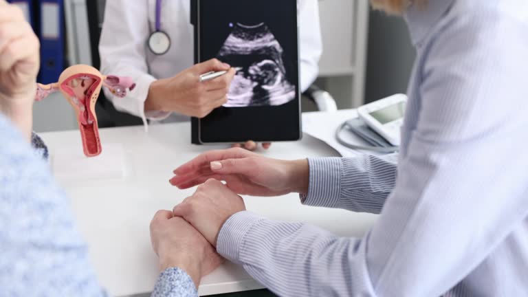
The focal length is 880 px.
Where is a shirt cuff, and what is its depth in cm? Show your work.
Pixel: (235, 234)
Edge pixels: (223, 256), (249, 212)
Span in pixels = sqrt((249 - 223)^2 + (256 - 212)^2) = 51 px
Actual span ≈ 6.8 cm
Distance = focal length * actual span / span in pixels = 880 * 6.8 / 51 = 117.3 cm
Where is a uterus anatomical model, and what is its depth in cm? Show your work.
Pixel: (86, 99)
Edge pixels: (79, 64), (97, 155)
Span in pixels = sqrt((97 - 79)^2 + (155 - 64)^2) = 93 px
Actual span ≈ 14.5 cm
Distance = focal length * actual span / span in pixels = 880 * 14.5 / 93 = 137.2 cm
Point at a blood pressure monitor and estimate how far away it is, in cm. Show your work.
Pixel: (386, 117)
Edge pixels: (376, 101), (399, 144)
Span in pixels = sqrt((399 - 376)^2 + (144 - 101)^2) = 49 px
Actual span ≈ 8.5 cm
Distance = focal length * actual span / span in pixels = 880 * 8.5 / 49 = 152.7 cm
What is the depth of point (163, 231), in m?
1.18
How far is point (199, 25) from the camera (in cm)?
146.0
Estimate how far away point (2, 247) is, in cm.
84.2
